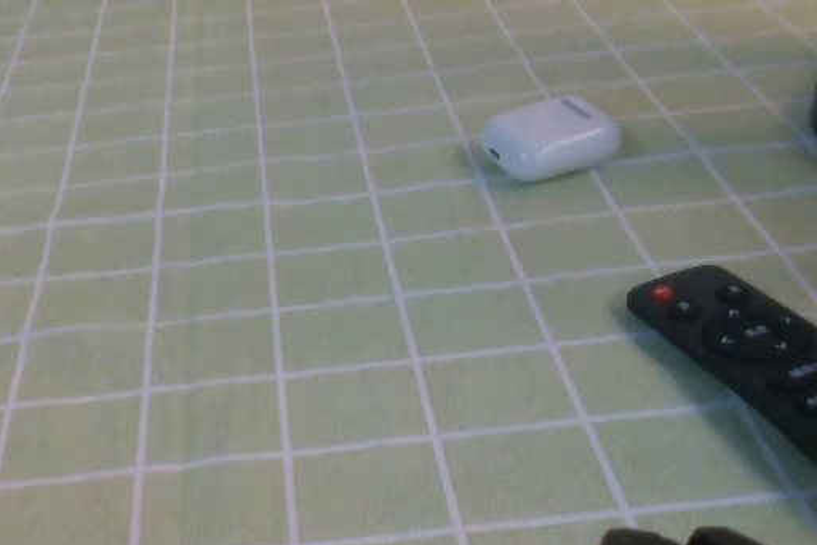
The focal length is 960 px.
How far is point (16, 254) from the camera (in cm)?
42.6
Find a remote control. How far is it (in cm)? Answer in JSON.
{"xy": [737, 328], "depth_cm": 31.8}
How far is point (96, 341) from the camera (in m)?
0.373
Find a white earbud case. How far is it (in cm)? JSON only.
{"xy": [549, 138], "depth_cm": 41.7}
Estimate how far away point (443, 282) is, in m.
0.378
